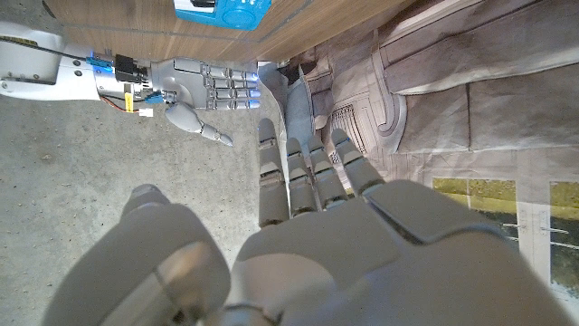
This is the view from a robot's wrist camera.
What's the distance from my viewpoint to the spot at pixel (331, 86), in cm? It's roughly 75.9 centimeters from the lens.
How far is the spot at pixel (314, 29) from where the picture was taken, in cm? It's about 63.2 centimeters away.
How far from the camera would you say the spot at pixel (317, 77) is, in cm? Around 83.3 centimeters.
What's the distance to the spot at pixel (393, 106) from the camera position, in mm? Estimated at 625 millimeters.
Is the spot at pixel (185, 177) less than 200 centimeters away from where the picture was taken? Yes.
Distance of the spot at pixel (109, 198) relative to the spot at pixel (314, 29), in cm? 83.6 centimeters
